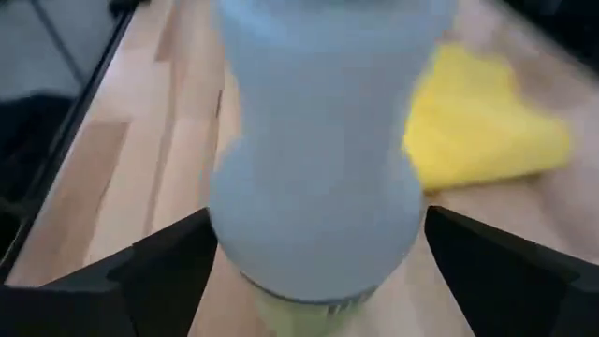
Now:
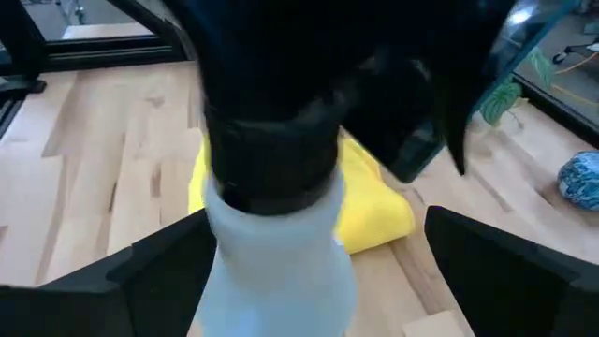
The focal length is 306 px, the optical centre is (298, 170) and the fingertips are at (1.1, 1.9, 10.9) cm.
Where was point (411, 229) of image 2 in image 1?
[563, 162]
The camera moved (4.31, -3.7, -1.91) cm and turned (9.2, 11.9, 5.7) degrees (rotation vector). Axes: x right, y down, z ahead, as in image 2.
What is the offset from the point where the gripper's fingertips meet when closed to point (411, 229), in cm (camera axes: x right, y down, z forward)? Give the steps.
Match in image 1: (563, 162)
Lens distortion: small
Corrected for the turn = (563, 162) rotated by (-9.2, -11.9, -5.7) degrees = (469, 189)
Disparity in x = 469 - 411 = 58 px
Pixels from centre = 469 - 298 = 171 px
Depth = (focal length * move right - pixels from centre * move ahead) / disparity = (306 * 4.31 - 171 * (-1.91)) / 58 = (1318.86 - (-326.61)) / 58 = 1645.47 / 58 = 28.4 cm
Right of the camera = (x - centre x) * depth / focal length = (411 - 298) * 28.4 / 306 = 10.5 cm
Down from the camera = (y - centre y) * depth / focal length = (229 - 170) * 28.4 / 306 = 5.5 cm
From the fingertips = (right, down, depth) - fingertips = (10.5, 5.5, 28.4) - (1.1, 1.9, 10.9) = (9.4, 3.6, 17.5) cm
Between the fingers? no
